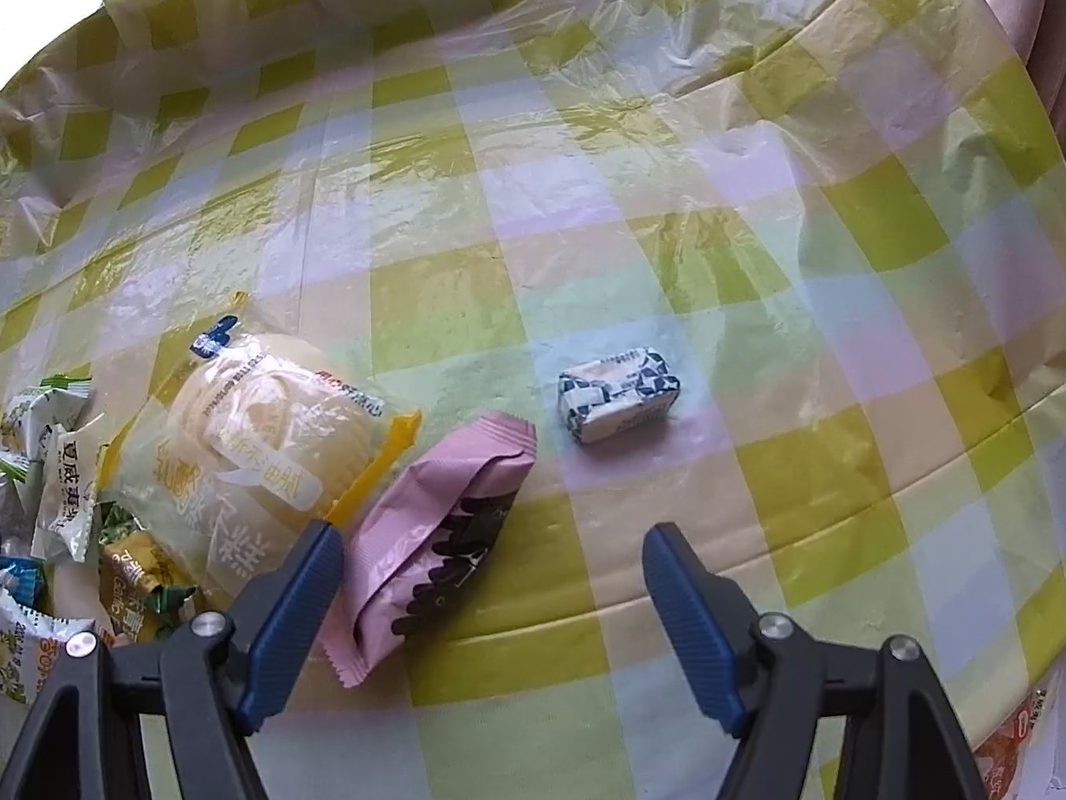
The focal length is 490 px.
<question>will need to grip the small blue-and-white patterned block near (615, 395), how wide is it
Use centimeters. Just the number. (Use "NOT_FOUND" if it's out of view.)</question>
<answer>2.3</answer>
